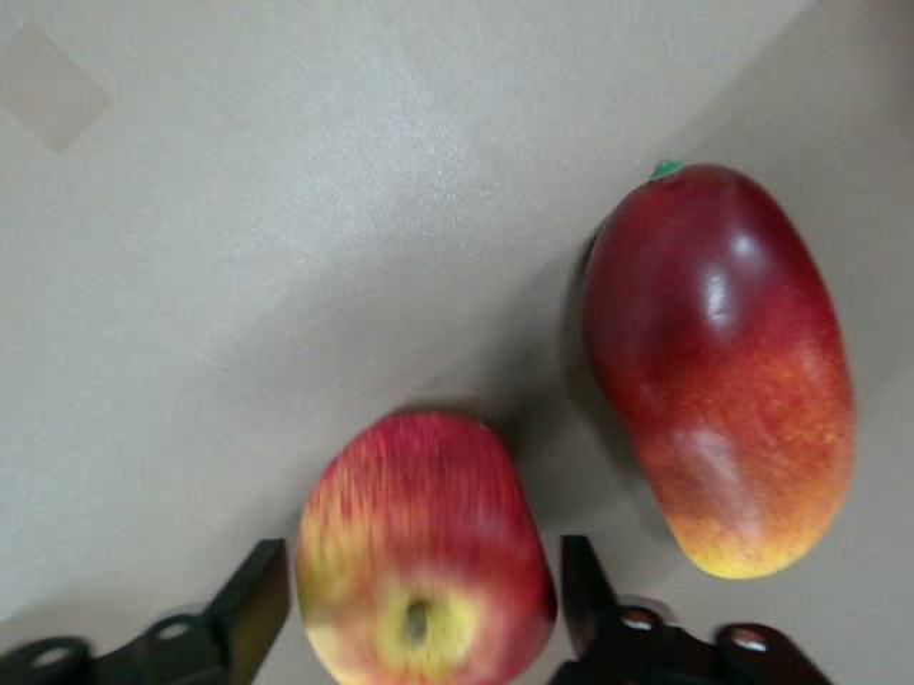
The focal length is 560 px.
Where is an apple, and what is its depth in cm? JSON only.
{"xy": [423, 577], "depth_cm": 12.4}
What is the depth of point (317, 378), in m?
0.181
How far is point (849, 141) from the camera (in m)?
0.177
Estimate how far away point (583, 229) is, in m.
0.177
